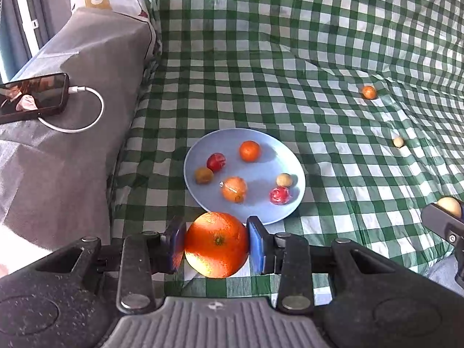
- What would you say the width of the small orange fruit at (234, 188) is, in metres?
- roughly 0.038 m
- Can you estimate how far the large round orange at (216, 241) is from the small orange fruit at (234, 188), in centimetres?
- Looks like 26.8 cm.
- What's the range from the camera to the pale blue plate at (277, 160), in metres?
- About 0.477 m.
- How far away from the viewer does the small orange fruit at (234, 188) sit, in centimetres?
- Somewhere near 39.5 cm.
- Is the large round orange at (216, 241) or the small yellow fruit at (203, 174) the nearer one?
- Pretty sure it's the large round orange.
